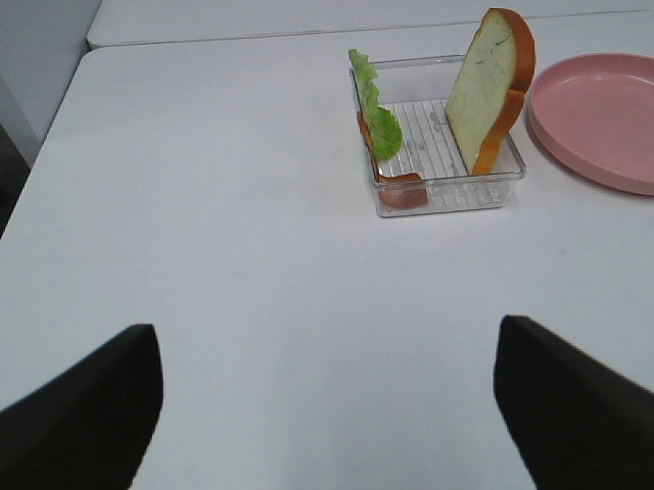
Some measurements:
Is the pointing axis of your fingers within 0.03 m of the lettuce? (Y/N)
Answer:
N.
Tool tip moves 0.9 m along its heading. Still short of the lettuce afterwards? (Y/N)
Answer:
N.
